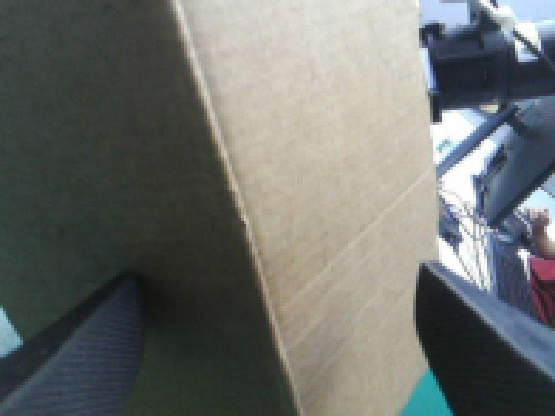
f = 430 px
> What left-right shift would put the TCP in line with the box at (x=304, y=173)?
About 7 mm right, I think.
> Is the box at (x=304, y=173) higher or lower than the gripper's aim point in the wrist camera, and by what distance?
Should be 32 mm up.
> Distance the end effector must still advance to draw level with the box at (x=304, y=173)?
Something like 14 mm.
